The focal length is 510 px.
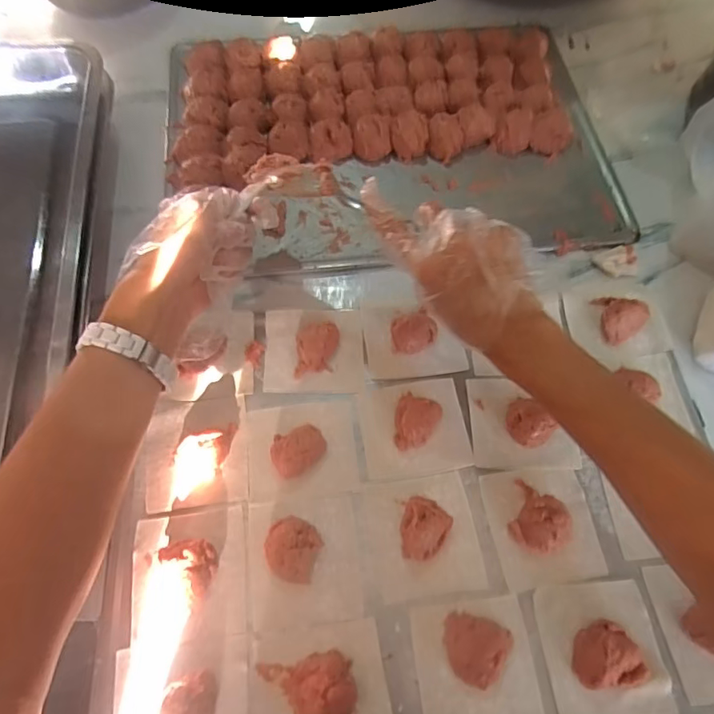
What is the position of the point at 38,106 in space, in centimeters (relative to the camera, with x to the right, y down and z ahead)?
(-32.3, -25.4, 52.2)

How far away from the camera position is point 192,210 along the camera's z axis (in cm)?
33.7

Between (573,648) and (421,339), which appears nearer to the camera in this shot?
(573,648)

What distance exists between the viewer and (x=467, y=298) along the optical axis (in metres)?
0.338

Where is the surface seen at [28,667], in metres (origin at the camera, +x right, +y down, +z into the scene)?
(-0.145, 0.137, 0.227)

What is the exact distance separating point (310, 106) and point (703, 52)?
484mm

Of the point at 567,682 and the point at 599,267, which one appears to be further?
the point at 599,267

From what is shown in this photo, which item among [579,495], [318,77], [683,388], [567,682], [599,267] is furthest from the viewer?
[318,77]

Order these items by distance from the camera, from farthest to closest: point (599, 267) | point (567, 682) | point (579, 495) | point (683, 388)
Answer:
point (599, 267), point (683, 388), point (579, 495), point (567, 682)

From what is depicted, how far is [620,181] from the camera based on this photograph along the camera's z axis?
0.536 m

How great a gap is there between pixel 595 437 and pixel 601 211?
293 mm

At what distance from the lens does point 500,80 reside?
558 mm

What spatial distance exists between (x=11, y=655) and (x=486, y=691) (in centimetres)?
27.0

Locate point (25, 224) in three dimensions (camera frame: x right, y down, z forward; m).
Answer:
(-0.297, -0.118, 0.460)

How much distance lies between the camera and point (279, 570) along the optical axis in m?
0.352

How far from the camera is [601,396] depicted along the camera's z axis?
0.304 metres

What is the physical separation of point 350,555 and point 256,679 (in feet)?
0.320

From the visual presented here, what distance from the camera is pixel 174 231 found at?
32.9 centimetres

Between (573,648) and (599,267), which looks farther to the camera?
(599,267)

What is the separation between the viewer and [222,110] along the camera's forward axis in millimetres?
526

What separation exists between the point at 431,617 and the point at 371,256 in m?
0.301

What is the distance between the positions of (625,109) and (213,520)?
1.949 ft

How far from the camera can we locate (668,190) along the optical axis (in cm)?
52.2
